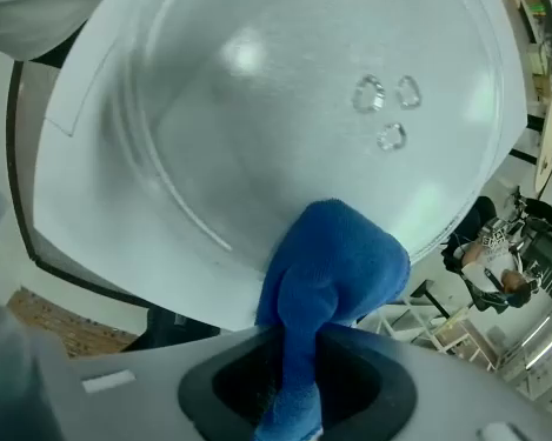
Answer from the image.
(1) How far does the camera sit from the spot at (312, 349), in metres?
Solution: approximately 0.082 m
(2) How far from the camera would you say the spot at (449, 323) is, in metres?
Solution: approximately 1.419 m
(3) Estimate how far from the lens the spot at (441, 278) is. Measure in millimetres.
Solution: approximately 2081 mm
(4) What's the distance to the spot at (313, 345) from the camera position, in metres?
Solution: approximately 0.082 m
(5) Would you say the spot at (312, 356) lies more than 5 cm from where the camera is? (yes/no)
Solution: yes
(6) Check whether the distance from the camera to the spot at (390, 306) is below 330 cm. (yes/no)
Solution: yes
